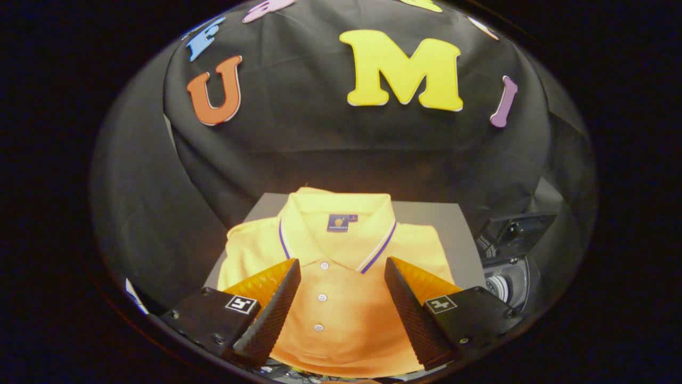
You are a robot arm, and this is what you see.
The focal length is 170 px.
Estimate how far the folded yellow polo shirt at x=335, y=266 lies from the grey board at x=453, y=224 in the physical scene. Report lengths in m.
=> The distance is about 0.197 m.
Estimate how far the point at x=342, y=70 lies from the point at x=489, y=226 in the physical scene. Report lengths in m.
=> The distance is about 1.134 m.
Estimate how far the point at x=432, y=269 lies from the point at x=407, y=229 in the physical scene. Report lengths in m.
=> The distance is about 0.078 m.
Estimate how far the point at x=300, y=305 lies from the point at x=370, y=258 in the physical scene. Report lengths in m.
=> The distance is about 0.095 m.
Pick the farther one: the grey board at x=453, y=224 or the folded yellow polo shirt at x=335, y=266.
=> Looks like the grey board.
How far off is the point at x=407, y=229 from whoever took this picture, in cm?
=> Maybe 22.2 cm.
